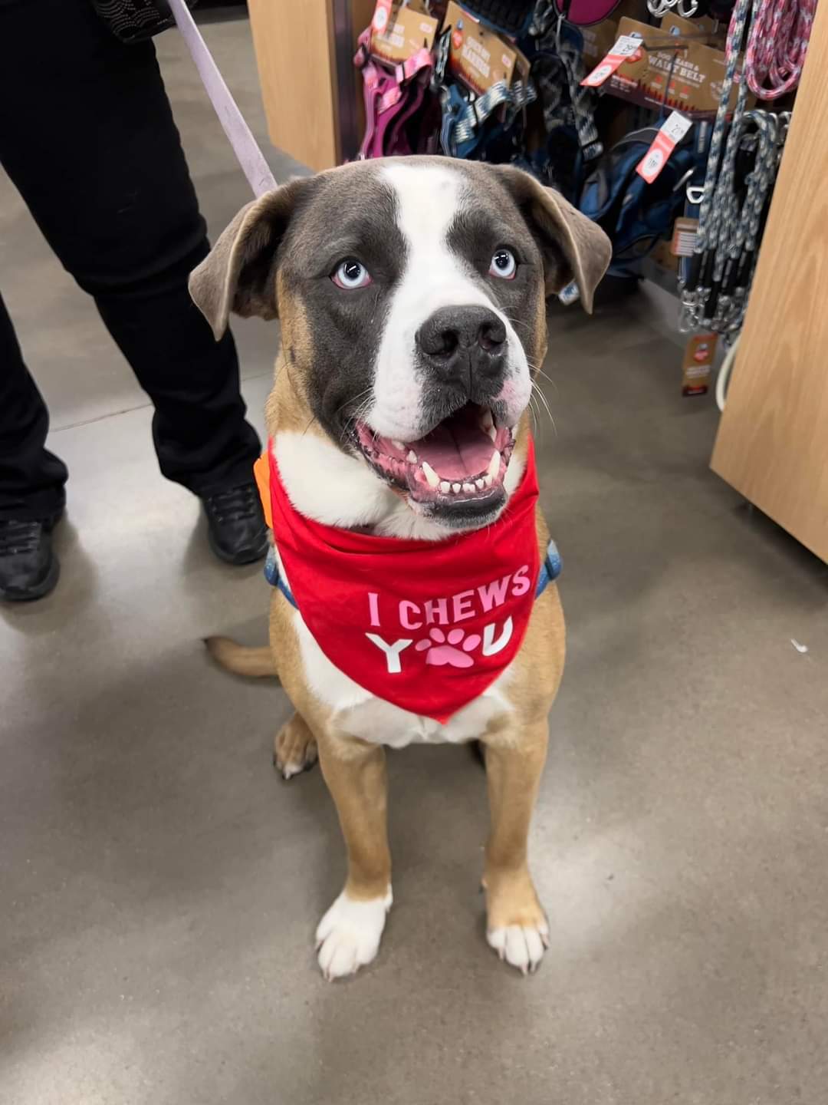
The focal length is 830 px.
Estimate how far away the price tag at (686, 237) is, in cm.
216.2
